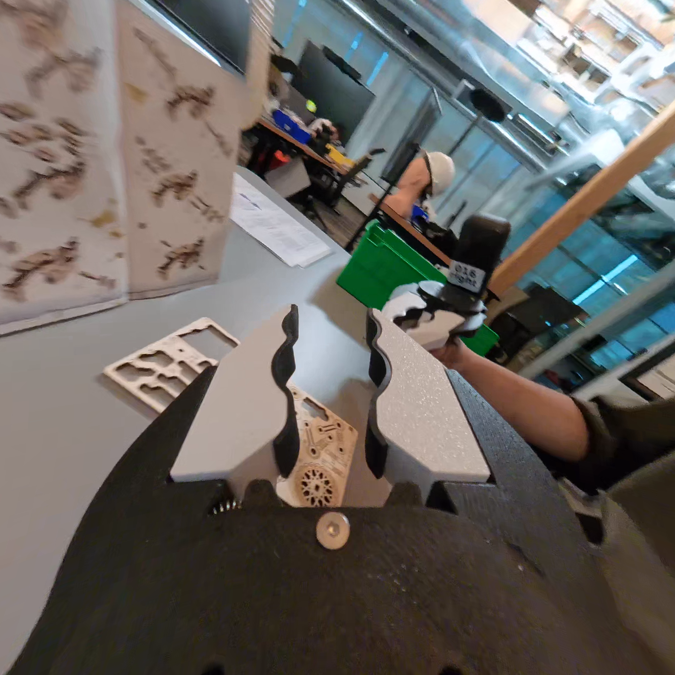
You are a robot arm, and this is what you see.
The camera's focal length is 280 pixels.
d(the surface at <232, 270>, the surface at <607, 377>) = 3.387 m
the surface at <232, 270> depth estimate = 0.321 m
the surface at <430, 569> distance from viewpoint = 0.046 m
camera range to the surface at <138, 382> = 0.167 m
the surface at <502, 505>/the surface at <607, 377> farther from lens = the surface at <607, 377>
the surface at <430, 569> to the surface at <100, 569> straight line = 0.056 m
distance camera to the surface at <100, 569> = 0.049 m
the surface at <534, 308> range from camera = 2.205 m
